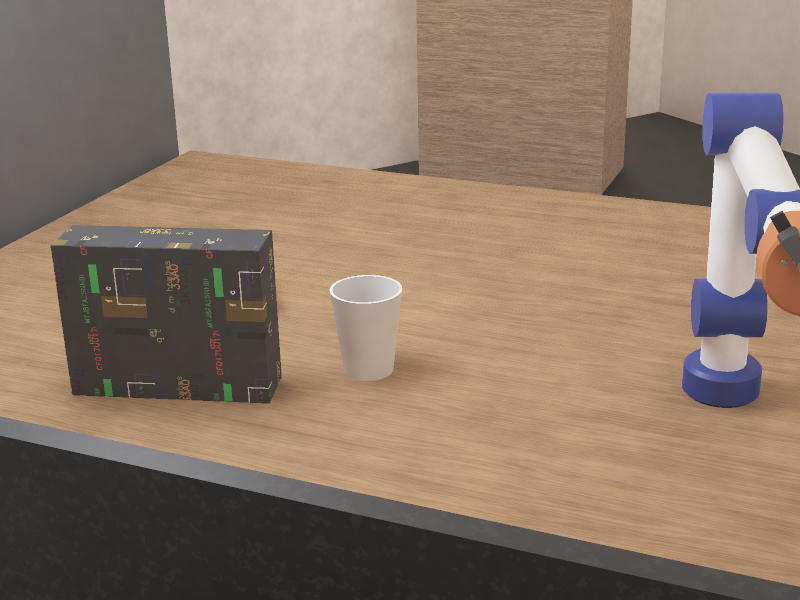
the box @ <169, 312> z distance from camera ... 1.24 metres.
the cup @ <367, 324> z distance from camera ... 1.28 metres.
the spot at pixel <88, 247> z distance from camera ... 1.23 metres.
